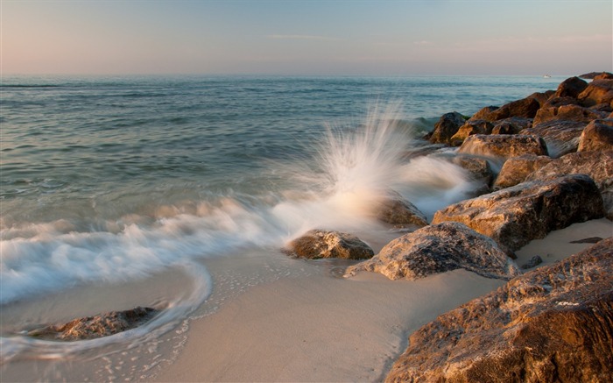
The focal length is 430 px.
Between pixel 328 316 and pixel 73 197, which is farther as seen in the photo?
pixel 73 197

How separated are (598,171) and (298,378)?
5.29 m

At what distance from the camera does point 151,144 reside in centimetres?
1267

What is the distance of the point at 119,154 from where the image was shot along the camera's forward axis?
36.3 feet

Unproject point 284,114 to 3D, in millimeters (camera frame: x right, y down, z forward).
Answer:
(-1098, -3790, 21234)

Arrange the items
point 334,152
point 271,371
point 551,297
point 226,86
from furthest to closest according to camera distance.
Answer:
point 226,86 > point 334,152 > point 271,371 > point 551,297

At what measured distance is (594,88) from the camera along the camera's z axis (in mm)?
15359

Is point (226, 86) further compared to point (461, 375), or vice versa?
point (226, 86)

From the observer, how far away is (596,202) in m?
4.99

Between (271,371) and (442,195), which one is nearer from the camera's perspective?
(271,371)

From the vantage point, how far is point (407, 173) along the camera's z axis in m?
9.16

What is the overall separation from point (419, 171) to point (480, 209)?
4315 millimetres

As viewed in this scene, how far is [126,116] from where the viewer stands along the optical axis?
18219 mm

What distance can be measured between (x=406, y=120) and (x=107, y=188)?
46.9 ft

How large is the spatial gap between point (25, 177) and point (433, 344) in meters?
8.89

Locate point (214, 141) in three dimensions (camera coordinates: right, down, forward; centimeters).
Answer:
(-291, -157, 1360)

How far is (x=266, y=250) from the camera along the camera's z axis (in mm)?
5395

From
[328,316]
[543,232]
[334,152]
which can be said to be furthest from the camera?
[334,152]

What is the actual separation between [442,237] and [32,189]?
739cm

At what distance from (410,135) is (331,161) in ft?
19.7

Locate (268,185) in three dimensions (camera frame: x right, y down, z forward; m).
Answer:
(-0.78, -0.13, 8.88)

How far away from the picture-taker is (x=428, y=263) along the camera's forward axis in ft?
12.6

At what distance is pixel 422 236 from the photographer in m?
4.13
